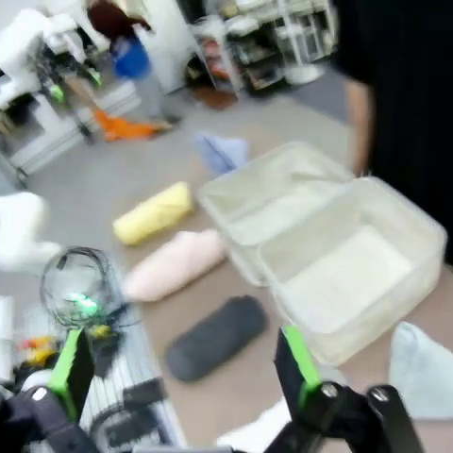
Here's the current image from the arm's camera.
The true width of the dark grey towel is 9 cm.
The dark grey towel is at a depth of 59 cm.
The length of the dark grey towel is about 21 cm.
